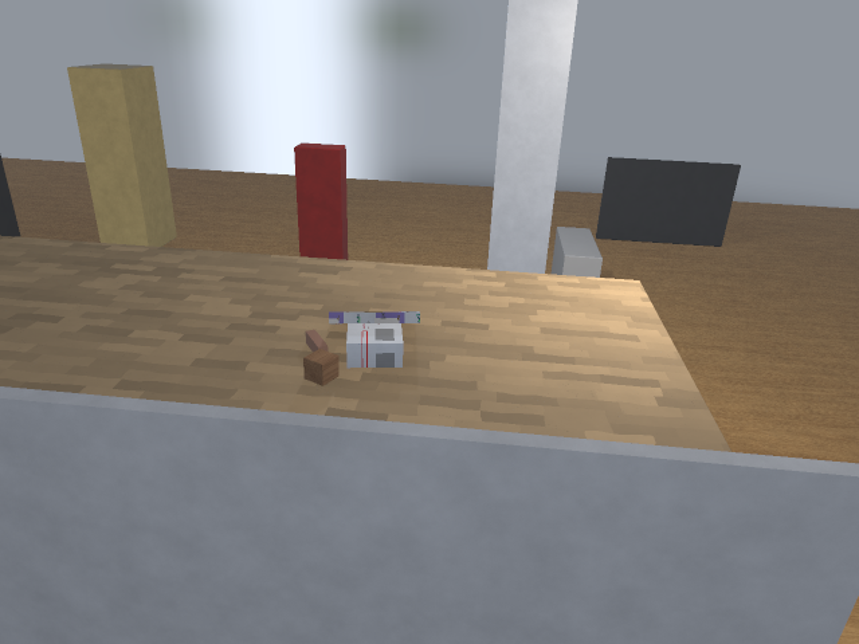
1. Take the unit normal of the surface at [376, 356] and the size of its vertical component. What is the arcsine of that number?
Roughly 0 deg.
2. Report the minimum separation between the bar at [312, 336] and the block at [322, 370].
Roughly 3.3 cm.
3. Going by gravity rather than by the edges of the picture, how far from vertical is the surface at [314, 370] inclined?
Roughly 1 deg.
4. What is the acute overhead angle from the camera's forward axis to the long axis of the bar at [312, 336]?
Roughly 29 deg.
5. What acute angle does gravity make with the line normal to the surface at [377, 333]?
Roughly 0 deg.
